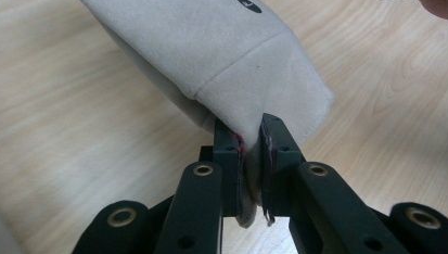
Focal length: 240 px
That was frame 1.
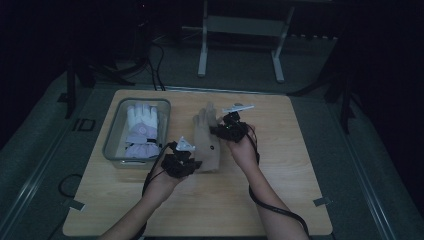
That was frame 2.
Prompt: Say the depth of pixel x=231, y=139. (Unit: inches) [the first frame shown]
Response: 3.5

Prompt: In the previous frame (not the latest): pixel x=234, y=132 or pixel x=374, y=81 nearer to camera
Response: pixel x=234, y=132

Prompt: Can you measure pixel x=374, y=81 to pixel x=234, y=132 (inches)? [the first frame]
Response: 9.6

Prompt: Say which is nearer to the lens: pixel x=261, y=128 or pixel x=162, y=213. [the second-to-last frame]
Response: pixel x=162, y=213

